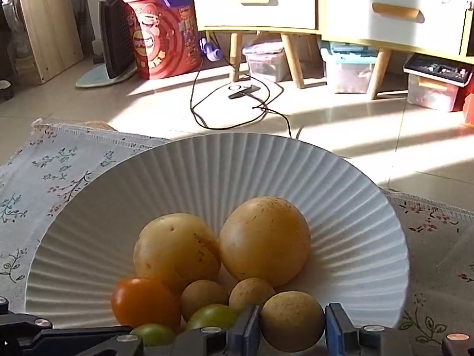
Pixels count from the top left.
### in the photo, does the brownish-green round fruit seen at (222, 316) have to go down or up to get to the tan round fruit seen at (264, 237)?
up

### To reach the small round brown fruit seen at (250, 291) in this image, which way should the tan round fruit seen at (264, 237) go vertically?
down

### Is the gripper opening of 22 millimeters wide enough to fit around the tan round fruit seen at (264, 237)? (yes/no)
no

